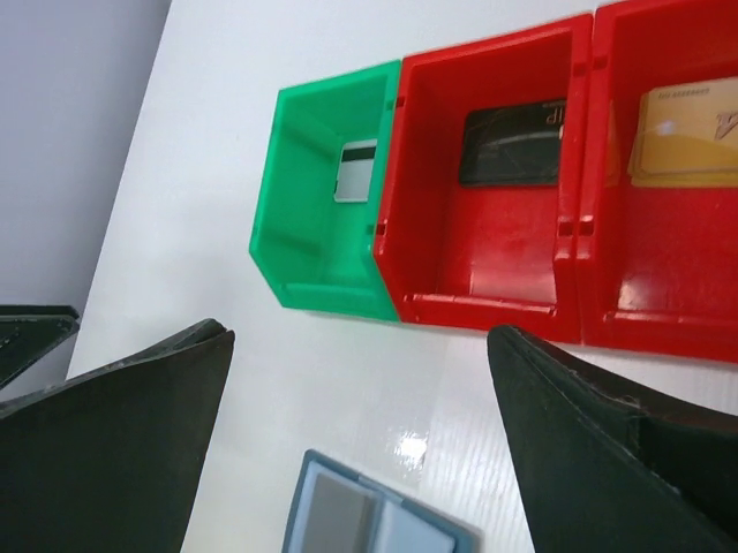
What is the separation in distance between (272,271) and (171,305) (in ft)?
0.755

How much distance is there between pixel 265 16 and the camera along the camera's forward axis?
0.560 metres

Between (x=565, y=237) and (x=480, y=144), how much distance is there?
0.451 ft

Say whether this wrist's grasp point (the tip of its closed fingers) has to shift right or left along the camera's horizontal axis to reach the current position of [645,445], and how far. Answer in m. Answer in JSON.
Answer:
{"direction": "right", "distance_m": 0.044}

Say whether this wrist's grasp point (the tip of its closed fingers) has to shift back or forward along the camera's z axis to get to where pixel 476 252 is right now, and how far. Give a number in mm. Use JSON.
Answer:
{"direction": "forward", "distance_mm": 186}

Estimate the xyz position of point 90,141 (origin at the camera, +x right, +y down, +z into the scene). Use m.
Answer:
(-0.433, -0.207, 0.703)

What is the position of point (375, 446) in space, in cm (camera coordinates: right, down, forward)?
(0.7, 13.6, 35.4)

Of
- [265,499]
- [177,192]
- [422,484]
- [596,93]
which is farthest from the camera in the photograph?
[177,192]

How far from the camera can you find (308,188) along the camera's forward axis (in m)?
0.404

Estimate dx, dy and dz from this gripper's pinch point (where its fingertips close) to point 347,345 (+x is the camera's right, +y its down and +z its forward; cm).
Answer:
(-1.3, 4.3, 23.8)

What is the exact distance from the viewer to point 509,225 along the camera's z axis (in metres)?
0.325

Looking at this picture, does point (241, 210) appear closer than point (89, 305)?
Yes

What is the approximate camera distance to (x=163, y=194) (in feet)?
2.000

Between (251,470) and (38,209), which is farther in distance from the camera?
(38,209)

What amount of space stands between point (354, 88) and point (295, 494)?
0.335m

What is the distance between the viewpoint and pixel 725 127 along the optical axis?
10.11 inches

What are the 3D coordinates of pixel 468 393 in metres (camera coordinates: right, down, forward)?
(0.073, 0.085, 0.321)

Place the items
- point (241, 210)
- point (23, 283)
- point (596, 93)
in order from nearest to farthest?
point (596, 93) → point (241, 210) → point (23, 283)

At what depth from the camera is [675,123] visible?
0.271m

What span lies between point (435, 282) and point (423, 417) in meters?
0.101

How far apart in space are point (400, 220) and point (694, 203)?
0.175 metres

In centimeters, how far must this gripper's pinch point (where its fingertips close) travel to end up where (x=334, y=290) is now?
20.4

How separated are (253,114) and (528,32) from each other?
0.355 m

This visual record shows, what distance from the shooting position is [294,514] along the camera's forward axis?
37.8 centimetres

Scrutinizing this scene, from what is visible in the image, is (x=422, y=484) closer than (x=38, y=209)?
Yes

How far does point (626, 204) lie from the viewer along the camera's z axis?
28.5cm

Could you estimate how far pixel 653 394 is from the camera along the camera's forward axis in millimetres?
85
